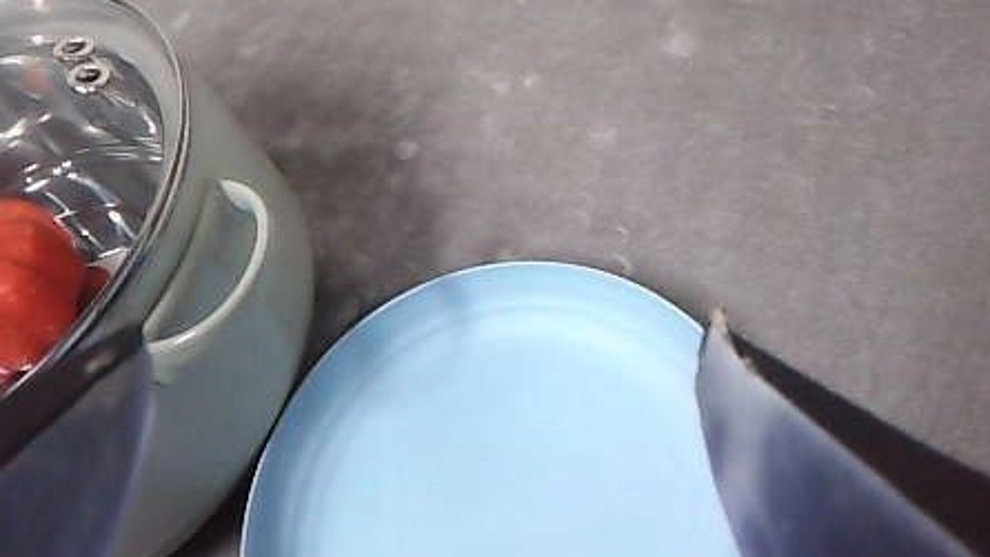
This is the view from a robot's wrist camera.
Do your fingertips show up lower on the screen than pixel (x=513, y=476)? No.
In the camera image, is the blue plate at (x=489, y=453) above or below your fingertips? Below.
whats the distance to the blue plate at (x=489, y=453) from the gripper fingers 27.8 centimetres.
